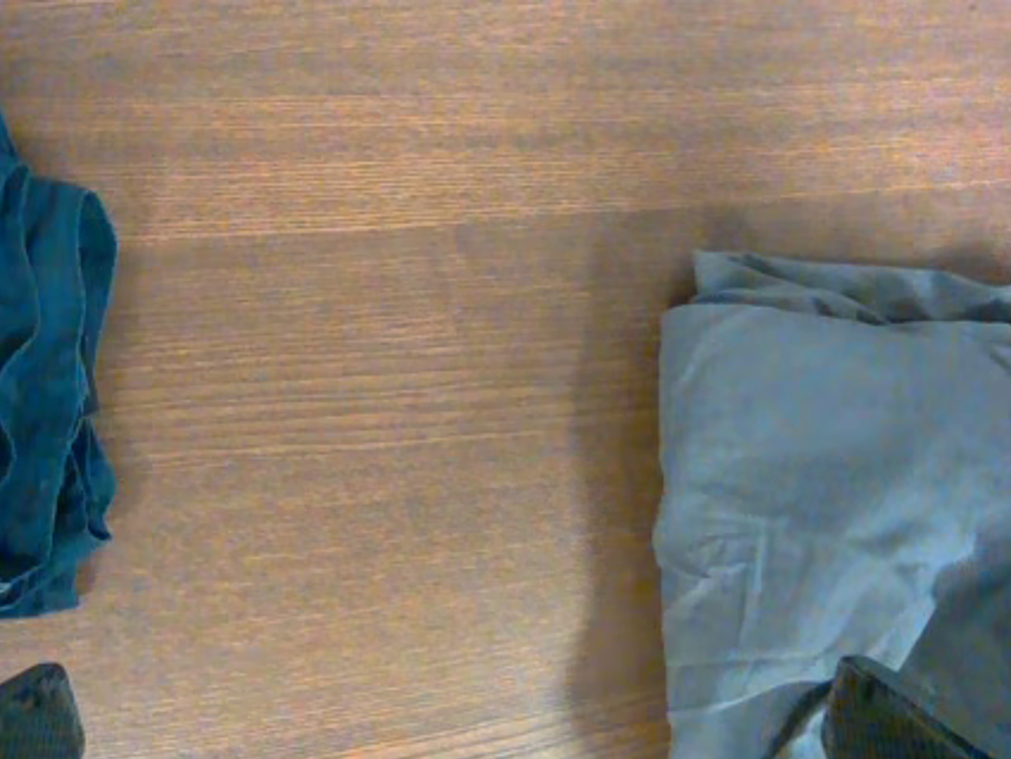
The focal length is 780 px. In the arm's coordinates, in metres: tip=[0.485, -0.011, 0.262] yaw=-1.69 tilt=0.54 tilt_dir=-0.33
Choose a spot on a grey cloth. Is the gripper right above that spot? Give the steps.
Grey cloth: pixel (940, 448)
Going straight down, the gripper lands at: (383, 538)
Offset right in the image ~ 0.244 m
Offset up in the image ~ 0.044 m
Image right, in the arm's axes = (cos(yaw), sin(yaw)) = (cos(-1.69), sin(-1.69)) = (-0.119, -0.993)
Image up, in the arm's axes = (-sin(yaw), cos(yaw)) = (0.993, -0.119)
Move = offset right * image right + offset up * image up = 0.244 * (-0.119, -0.993) + 0.044 * (0.993, -0.119) = (0.015, -0.248) m
Goal = tip + move = (0.485, -0.011) + (0.015, -0.248) = (0.500, -0.259) m
Distance to move = sqrt(0.015**2 + (-0.248)**2) = 0.248 m
Lined up (within 0.02 m)? 0.248 >= 0.02, so no
